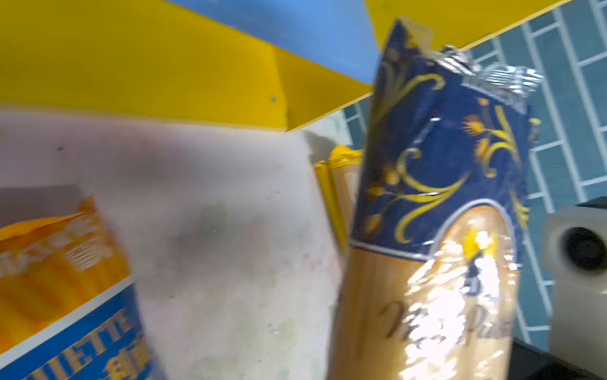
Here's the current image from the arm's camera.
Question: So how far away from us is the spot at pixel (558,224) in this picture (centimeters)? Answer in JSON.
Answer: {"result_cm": 16.5}

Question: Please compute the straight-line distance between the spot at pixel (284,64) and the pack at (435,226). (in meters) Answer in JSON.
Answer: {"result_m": 0.406}

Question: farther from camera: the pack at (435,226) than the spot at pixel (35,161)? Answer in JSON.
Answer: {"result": false}

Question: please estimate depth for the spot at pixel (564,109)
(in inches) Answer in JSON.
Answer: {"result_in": 21.7}

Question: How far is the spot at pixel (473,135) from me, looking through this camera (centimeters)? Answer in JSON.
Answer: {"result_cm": 11.3}

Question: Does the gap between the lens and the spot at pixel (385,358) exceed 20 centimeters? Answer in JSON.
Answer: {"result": false}

